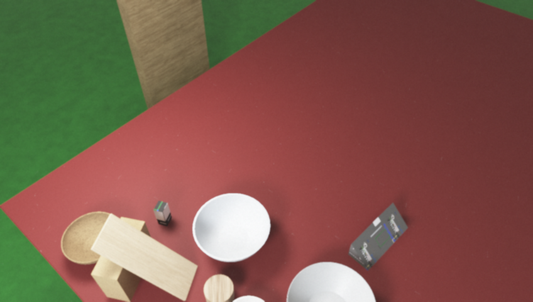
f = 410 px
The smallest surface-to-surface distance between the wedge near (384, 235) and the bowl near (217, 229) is 182 mm.
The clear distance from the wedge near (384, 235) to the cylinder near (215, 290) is 271 mm.
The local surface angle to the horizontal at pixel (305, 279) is 48°.
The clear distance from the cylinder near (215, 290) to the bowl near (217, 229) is 28 mm.
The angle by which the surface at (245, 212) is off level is 49°.
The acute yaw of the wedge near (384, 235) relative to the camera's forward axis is 46°.
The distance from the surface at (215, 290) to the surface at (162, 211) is 221 mm.
